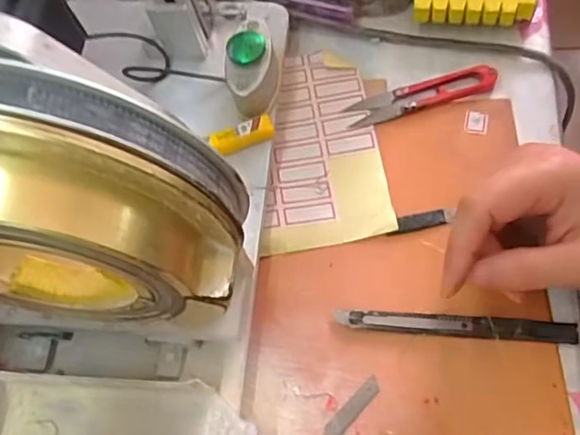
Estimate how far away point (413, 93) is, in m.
0.373
